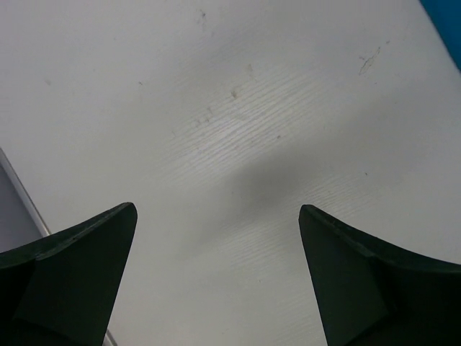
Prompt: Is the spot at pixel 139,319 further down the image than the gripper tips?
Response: Yes.

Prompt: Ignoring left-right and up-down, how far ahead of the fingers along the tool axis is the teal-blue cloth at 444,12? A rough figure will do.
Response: About 19 cm along the axis.

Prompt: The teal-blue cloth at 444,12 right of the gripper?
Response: yes

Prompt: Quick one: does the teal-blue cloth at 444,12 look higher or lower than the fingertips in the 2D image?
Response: The teal-blue cloth at 444,12 is higher in the 2D image.

